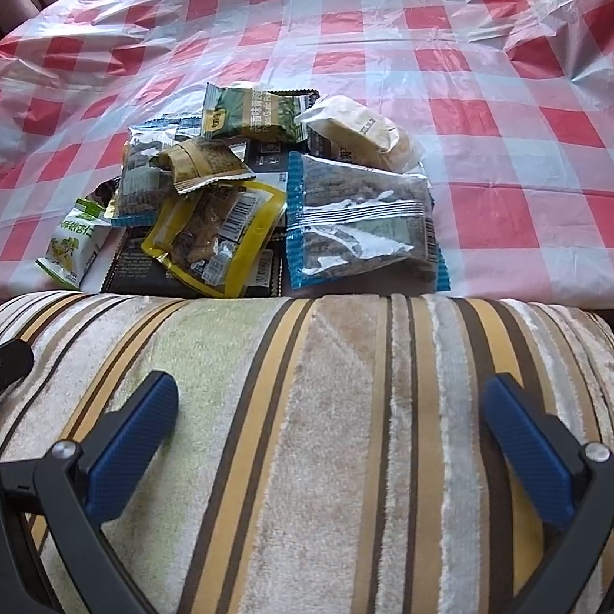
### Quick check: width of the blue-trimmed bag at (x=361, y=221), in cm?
7.8 centimeters.

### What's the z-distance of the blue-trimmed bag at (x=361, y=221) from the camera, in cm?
19.2 centimeters.

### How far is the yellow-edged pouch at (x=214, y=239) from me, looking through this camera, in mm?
203 millimeters.

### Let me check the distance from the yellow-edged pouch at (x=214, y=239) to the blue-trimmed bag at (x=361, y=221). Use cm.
8.5 centimeters.

